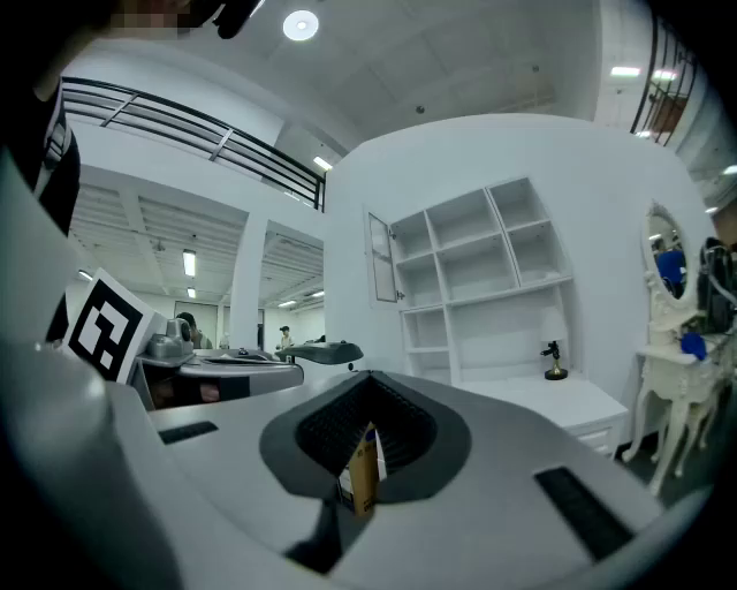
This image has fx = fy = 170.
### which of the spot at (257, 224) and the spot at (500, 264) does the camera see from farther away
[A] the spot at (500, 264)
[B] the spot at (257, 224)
[B] the spot at (257, 224)

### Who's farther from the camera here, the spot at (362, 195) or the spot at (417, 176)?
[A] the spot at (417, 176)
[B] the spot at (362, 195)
[B] the spot at (362, 195)

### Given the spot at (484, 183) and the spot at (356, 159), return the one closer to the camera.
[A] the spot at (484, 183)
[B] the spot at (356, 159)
[A] the spot at (484, 183)

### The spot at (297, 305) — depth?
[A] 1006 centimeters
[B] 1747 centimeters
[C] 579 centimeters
[C] 579 centimeters

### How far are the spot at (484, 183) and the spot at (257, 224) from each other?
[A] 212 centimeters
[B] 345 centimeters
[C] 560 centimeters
[A] 212 centimeters

